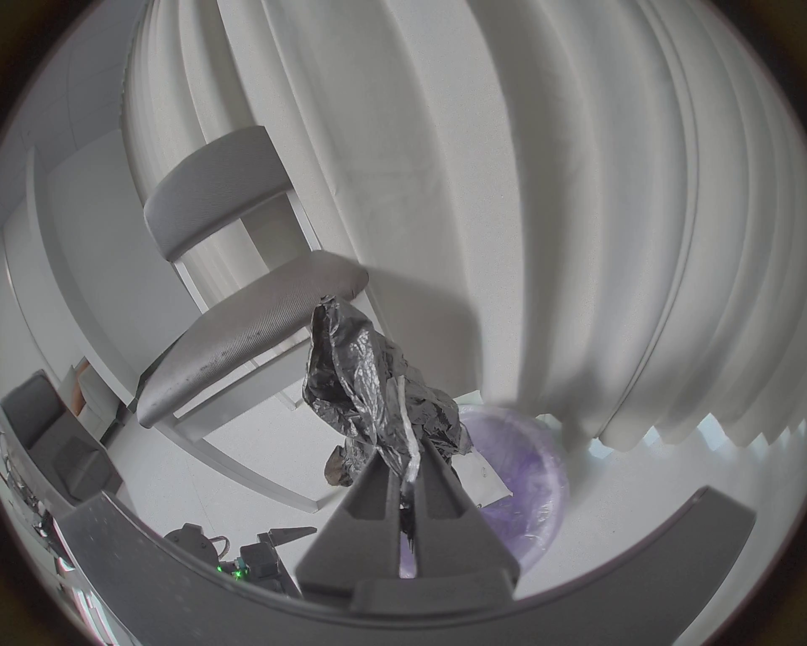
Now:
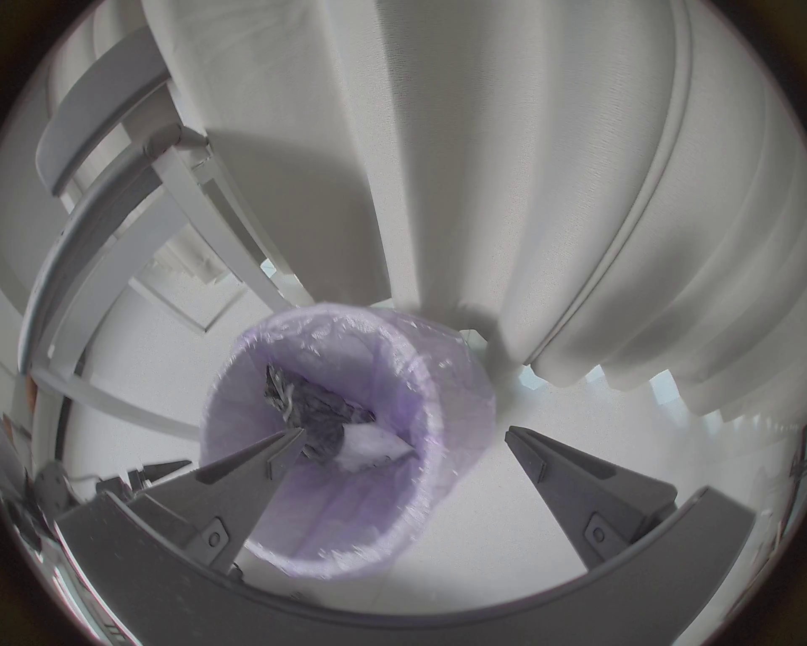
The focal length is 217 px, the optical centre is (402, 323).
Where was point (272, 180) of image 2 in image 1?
[408, 307]
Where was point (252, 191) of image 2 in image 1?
[392, 314]
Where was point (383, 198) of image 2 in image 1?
[499, 330]
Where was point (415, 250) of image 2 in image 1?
[521, 364]
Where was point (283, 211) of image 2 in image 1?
[411, 329]
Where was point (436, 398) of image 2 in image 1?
[552, 460]
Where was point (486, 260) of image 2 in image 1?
[562, 363]
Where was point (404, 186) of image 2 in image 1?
[522, 329]
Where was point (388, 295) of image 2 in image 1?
[478, 393]
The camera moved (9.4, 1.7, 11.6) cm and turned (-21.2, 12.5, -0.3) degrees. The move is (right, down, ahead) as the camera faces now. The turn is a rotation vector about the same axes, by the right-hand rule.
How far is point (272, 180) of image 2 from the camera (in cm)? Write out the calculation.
In image 1: (408, 307)
Lens distortion: too large to triangulate
Estimated depth ≈ 21.6 cm
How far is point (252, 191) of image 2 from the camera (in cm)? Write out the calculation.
In image 1: (392, 314)
Lens distortion: too large to triangulate
Estimated depth ≈ 21.6 cm
